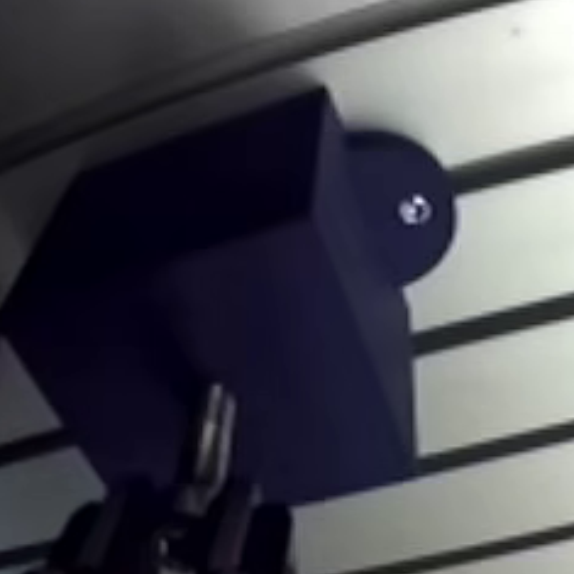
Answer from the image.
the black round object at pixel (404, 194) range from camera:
24.0 cm.
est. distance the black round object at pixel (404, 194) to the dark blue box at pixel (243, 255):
7.2 cm.
